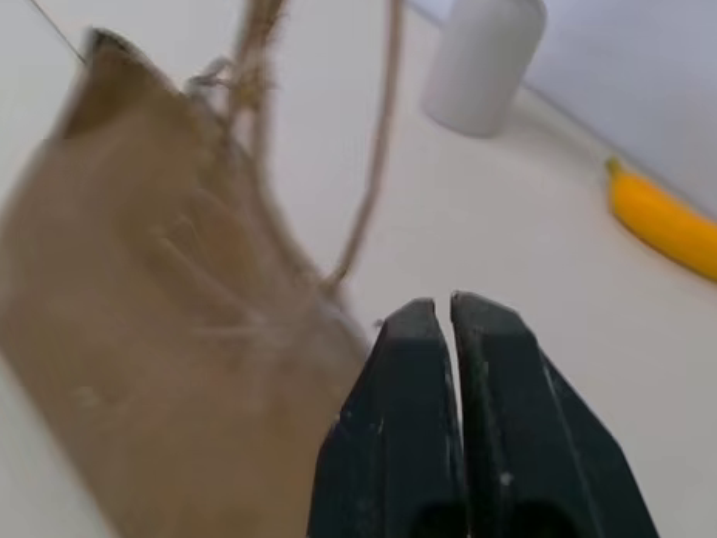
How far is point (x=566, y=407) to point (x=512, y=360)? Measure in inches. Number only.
0.3
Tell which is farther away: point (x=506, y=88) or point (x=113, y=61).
point (x=506, y=88)
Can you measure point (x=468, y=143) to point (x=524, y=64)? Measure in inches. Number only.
3.0
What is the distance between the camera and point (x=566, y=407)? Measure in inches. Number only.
2.7
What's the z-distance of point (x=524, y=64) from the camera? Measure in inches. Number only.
19.3
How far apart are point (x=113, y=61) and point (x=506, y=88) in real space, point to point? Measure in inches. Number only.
14.7
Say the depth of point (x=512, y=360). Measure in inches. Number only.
2.9
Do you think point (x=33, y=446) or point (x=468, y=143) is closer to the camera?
point (x=33, y=446)
